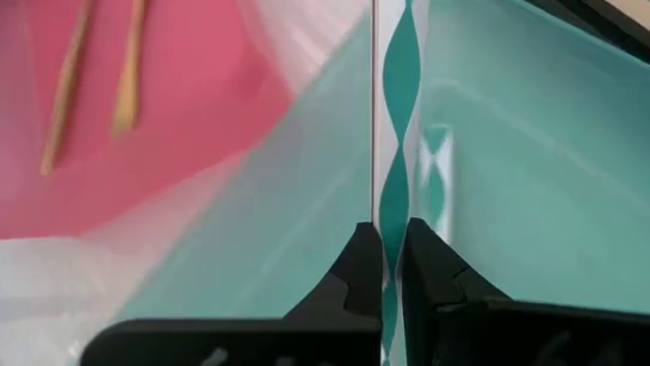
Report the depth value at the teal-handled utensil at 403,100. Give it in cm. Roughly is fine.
about 9 cm
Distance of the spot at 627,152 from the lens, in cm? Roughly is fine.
about 16 cm
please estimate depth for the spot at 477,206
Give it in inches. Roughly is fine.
about 7 in
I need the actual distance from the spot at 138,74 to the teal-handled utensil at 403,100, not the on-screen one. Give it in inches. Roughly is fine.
about 9 in
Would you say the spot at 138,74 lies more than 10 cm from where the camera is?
yes
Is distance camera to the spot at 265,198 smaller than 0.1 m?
no
